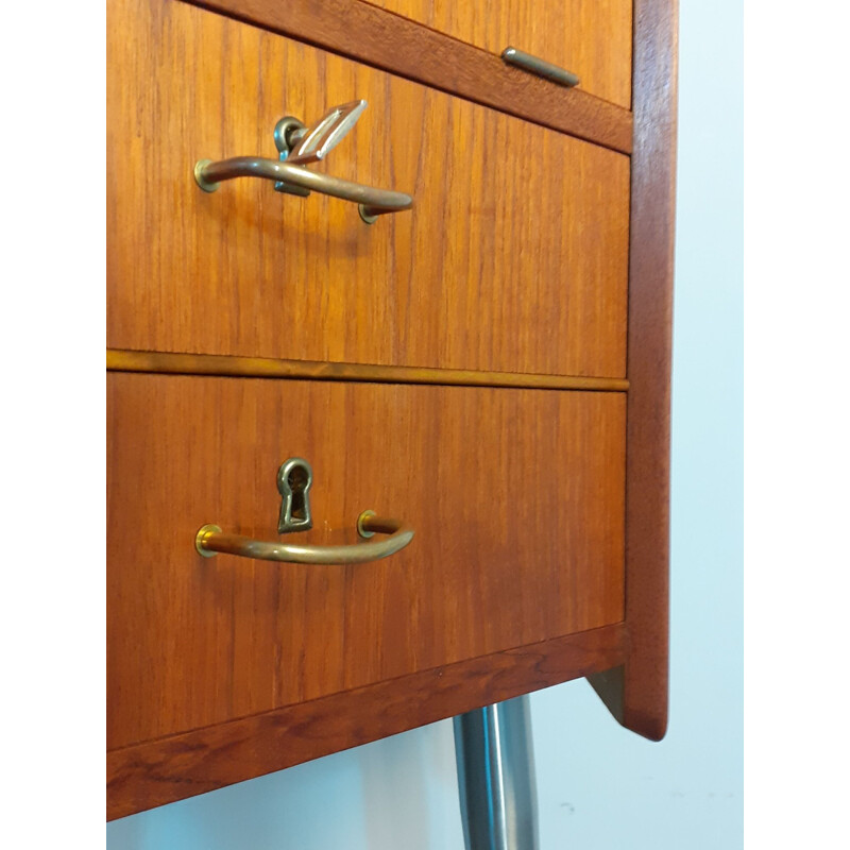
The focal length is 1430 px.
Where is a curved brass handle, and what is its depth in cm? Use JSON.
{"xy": [301, 180], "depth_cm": 50.7}
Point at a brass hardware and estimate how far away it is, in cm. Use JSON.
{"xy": [301, 522], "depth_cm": 54.1}
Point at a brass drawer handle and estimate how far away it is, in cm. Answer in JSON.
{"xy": [301, 155], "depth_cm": 51.6}
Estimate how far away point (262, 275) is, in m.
0.530
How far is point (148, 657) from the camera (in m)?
0.498
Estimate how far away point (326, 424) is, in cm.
55.5
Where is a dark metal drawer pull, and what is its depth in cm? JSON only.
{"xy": [539, 67], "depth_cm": 64.3}
